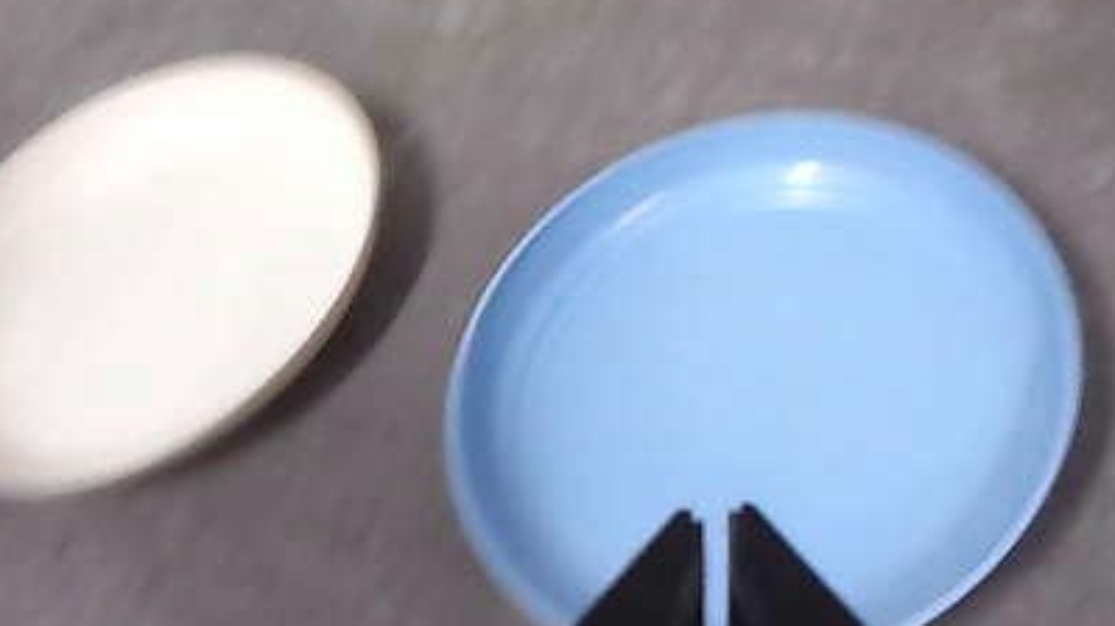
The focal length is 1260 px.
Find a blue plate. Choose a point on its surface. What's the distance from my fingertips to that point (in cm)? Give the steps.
Where the fingertips would meet: pixel (719, 550), depth ≈ 12.3 cm
Blue plate: pixel (795, 314), depth ≈ 42.2 cm
Ahead = object depth - fingertip depth = 42.2 - 12.3 = 29.9 cm
Right of the fingertips ≈ 2.8 cm
Down from the fingertips ≈ -0.7 cm
Total distance = √(ahead² + right² + down²) = √(29.9² + 2.8² + (-0.7)²) = 30.0 cm
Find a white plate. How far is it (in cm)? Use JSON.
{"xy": [149, 266], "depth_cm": 51.2}
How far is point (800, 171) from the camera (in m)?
0.45
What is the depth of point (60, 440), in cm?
46.5
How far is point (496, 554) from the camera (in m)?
0.38
